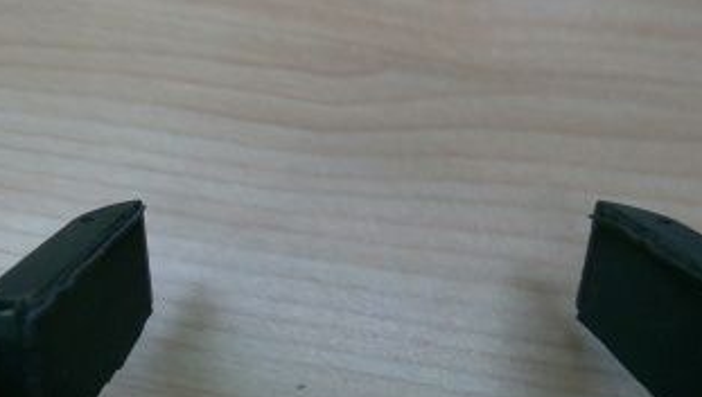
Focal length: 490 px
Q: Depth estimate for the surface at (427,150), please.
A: 13.6 centimeters.
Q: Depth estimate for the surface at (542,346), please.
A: 11.4 centimeters.
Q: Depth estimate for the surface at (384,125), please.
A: 14.0 centimeters.
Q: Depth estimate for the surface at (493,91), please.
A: 14.6 centimeters.
